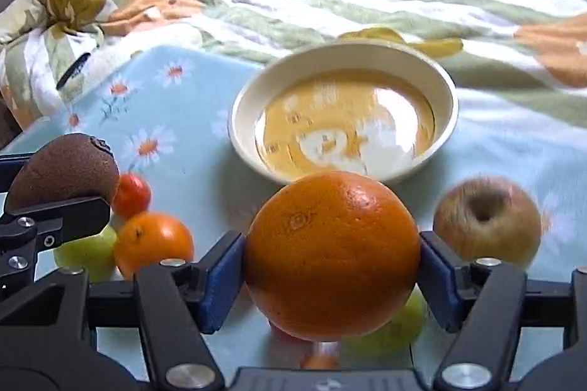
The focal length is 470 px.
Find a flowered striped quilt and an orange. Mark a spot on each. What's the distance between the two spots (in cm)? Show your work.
Flowered striped quilt: at (560, 41), depth: about 78.2 cm
Orange: at (333, 246), depth: about 11.6 cm
Offset in the image plane: about 47.2 cm
Depth offset = 78.2 - 11.6 = 66.6 cm
Distance = sqrt(offset in the image plane^2 + depth offset^2) = sqrt(47.2^2 + 66.6^2) = 81.6 cm
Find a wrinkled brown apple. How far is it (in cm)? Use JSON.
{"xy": [487, 215], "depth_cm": 27.2}
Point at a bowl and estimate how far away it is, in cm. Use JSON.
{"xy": [382, 58], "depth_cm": 46.0}
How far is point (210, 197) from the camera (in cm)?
38.2
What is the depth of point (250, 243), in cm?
12.6
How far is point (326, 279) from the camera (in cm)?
11.4
